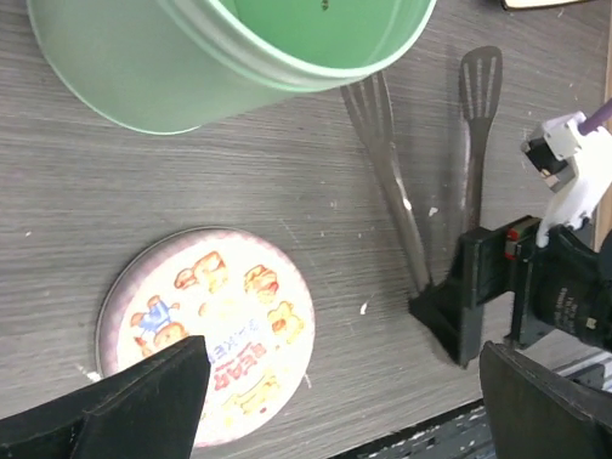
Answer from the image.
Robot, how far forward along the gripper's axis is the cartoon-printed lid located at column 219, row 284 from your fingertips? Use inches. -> 3.9
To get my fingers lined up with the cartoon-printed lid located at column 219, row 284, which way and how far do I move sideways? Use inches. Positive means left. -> +2.9
